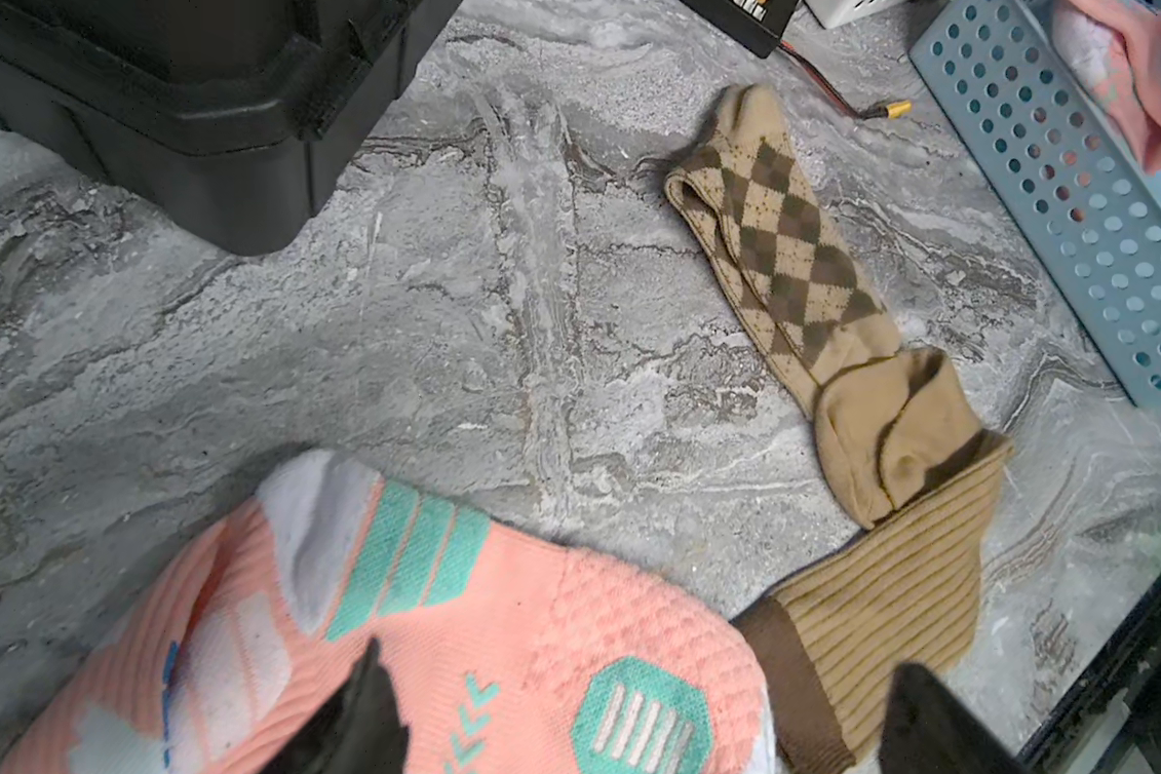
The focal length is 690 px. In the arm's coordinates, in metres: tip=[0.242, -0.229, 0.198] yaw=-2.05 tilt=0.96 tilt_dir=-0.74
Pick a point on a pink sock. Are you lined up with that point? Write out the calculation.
Pink sock: at (527, 692)
Where the gripper would land, going straight down: (476, 684)
Gap right in the picture ≈ 0.017 m
Gap up in the picture ≈ -0.002 m
Picture right, in the arm's axes = (cos(yaw), sin(yaw)) = (cos(-2.05), sin(-2.05)) = (-0.461, -0.887)
Picture up, in the arm's axes = (-sin(yaw), cos(yaw)) = (0.887, -0.461)
Move = gap right × picture right + gap up × picture up = 0.017 × (-0.461, -0.887) + (-0.002) × (0.887, -0.461) = (-0.010, -0.014) m
New position = tip + move = (0.242, -0.229) + (-0.010, -0.014) = (0.232, -0.243) m
Length of the move = √((-0.010)² + (-0.014)²) = 0.017 m
Lined up (within 0.02 m)? 0.017 < 0.02, so yes
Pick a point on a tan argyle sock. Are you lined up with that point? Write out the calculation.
Tan argyle sock: at (795, 270)
Where the gripper would land, going straight down: (476, 684)
Gap right in the picture ≈ 0.147 m
Gap up in the picture ≈ 0.182 m
Picture right, in the arm's axes = (cos(yaw), sin(yaw)) = (cos(-2.05), sin(-2.05)) = (-0.461, -0.887)
Picture up, in the arm's axes = (-sin(yaw), cos(yaw)) = (0.887, -0.461)
Move = gap right × picture right + gap up × picture up = 0.147 × (-0.461, -0.887) + 0.182 × (0.887, -0.461) = (0.094, -0.214) m
New position = tip + move = (0.242, -0.229) + (0.094, -0.214) = (0.336, -0.443) m
Length of the move = √(0.094² + (-0.214)²) = 0.234 m
Lined up (within 0.02 m)? 0.234 ≥ 0.02, so no
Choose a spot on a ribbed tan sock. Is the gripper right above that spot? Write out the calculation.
Ribbed tan sock: at (883, 621)
Where the gripper would land, going straight down: (476, 684)
Gap right in the picture ≈ 0.181 m
Gap up in the picture ≈ 0.023 m
Picture right, in the arm's axes = (cos(yaw), sin(yaw)) = (cos(-2.05), sin(-2.05)) = (-0.461, -0.887)
Picture up, in the arm's axes = (-sin(yaw), cos(yaw)) = (0.887, -0.461)
Move = gap right × picture right + gap up × picture up = 0.181 × (-0.461, -0.887) + 0.023 × (0.887, -0.461) = (-0.063, -0.171) m
New position = tip + move = (0.242, -0.229) + (-0.063, -0.171) = (0.179, -0.400) m
Length of the move = √((-0.063)² + (-0.171)²) = 0.182 m
Lined up (within 0.02 m)? 0.182 ≥ 0.02, so no
